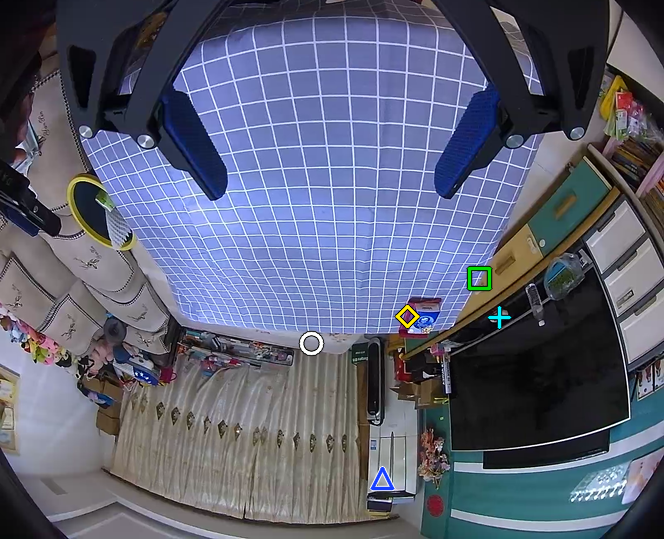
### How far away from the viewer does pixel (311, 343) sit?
It's 240.6 centimetres away.

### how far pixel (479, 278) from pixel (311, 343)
Estimated: 217.9 centimetres.

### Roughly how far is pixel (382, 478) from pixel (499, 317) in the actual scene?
It's about 195.0 centimetres.

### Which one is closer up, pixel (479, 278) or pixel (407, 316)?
Pixel (479, 278) is closest.

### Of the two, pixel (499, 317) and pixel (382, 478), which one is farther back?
The farther one is pixel (382, 478).

